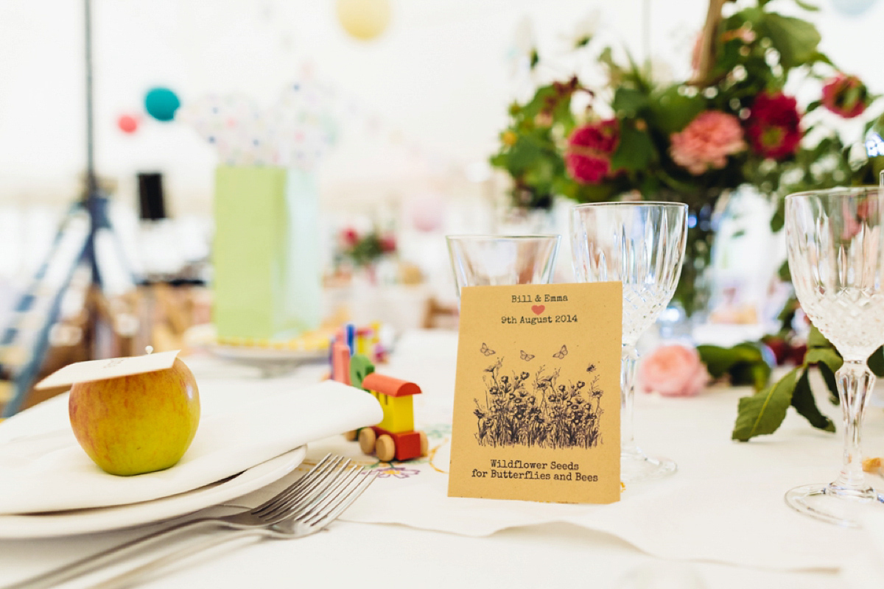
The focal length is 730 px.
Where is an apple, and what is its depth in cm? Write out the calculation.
Pixel: (136, 420)
Edge pixels: (74, 433), (199, 406)
Size in the image = √((199 - 74)² + (433 - 406)²) = 128 px
Real size ≈ 5.9 cm
Distance from the camera = focal length · real size / size in the image = 730 · 5.9 / 128 = 33.6 cm
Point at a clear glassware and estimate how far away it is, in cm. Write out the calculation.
Pixel: (645, 288)
Edge pixels: (627, 204), (640, 479)
Size in the image = √((640 - 627)² + (479 - 204)²) = 275 px
Real size ≈ 15.1 cm
Distance from the camera = focal length · real size / size in the image = 730 · 15.1 / 275 = 40.1 cm
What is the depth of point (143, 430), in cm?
33.4
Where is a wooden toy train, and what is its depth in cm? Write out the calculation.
Pixel: (390, 401)
Edge pixels: (339, 336), (412, 457)
Size in the image = √((412 - 339)² + (457 - 336)²) = 141 px
Real size ≈ 8.4 cm
Distance from the camera = focal length · real size / size in the image = 730 · 8.4 / 141 = 43.5 cm
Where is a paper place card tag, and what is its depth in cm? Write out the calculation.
Pixel: (538, 394)
Edge pixels: (530, 498), (547, 284)
Size in the image = √((547 - 530)² + (498 - 284)²) = 215 px
Real size ≈ 11.1 cm
Distance from the camera = focal length · real size / size in the image = 730 · 11.1 / 215 = 37.7 cm
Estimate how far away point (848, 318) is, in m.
0.349
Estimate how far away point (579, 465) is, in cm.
36.9
